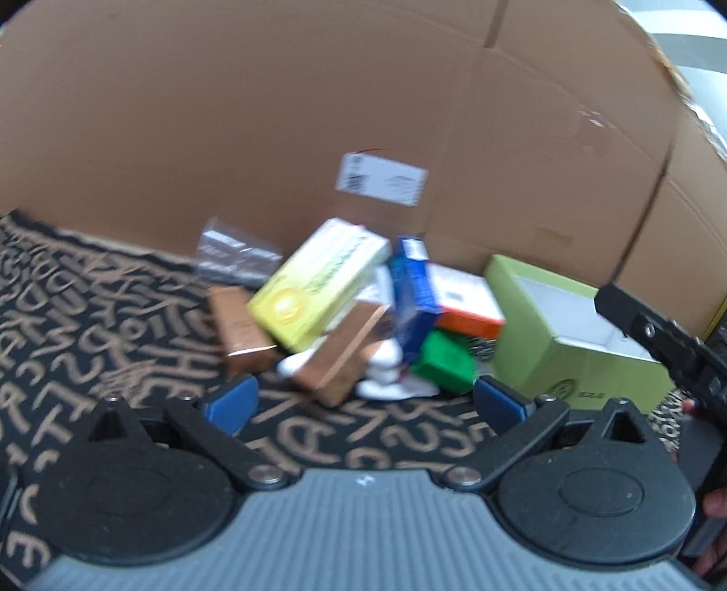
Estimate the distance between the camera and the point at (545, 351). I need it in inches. 9.5
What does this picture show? It shows a pile of small packaged items beside an open green box on a letter-patterned cloth, with my gripper in the foreground.
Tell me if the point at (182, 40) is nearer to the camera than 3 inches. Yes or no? No
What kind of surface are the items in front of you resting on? They are resting on a dark cloth covered in tan letters.
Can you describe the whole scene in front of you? A heap of small boxes and packets, in yellow, brown, blue, orange and green, sits on a dark cloth printed with letters. An open green box stands to the right of the heap, and a large sheet of brown cardboard rises behind everything. My gripper's black jaws with blue pads are in the foreground, and part of another black device, with a hand near it, shows at the right edge.
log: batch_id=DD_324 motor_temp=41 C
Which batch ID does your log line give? The batch ID in the log is DD_324.
